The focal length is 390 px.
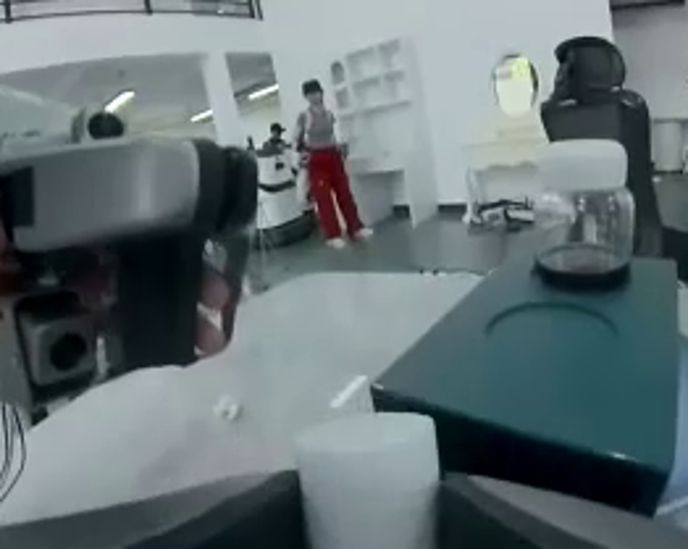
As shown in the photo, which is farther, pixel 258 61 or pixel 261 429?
pixel 258 61

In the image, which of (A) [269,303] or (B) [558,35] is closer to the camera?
(A) [269,303]

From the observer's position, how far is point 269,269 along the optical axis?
370.7 cm

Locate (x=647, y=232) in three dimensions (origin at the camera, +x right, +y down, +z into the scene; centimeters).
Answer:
(102.9, -15.0, 112.4)

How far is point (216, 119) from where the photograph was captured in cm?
461.5

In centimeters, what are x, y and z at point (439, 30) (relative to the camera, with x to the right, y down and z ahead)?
(91.0, -243.9, 350.5)

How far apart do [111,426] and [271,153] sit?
12.937ft

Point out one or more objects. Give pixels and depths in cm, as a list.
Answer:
- box (552, 369): 18.2 cm

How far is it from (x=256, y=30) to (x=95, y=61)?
2065 millimetres

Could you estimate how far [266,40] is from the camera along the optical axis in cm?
470.2

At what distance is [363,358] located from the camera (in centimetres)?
44.5

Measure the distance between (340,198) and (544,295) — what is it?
3.61 meters

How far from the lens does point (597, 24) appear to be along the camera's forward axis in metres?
3.00

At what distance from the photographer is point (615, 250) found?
0.25 metres

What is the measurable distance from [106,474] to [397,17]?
174.58 inches

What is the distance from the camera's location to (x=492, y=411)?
16.5 centimetres

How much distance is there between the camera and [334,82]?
14.270 ft
